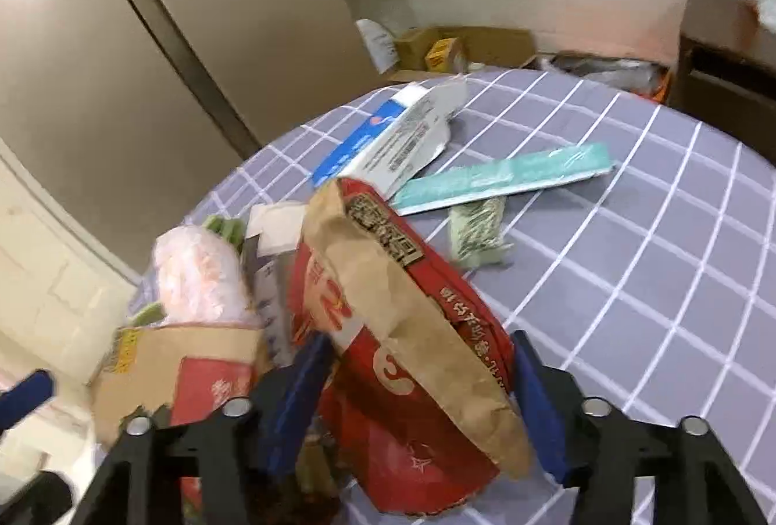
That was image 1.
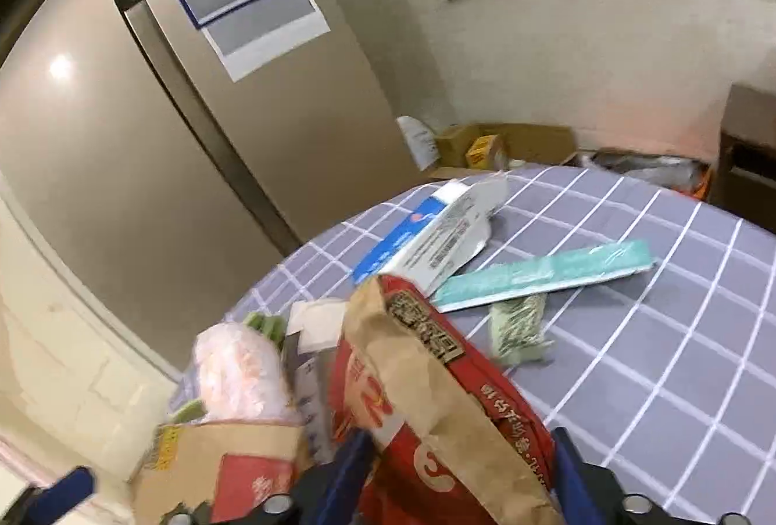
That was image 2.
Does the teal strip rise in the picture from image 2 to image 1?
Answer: yes
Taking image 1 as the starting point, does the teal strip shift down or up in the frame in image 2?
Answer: down
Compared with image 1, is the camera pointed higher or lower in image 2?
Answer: higher
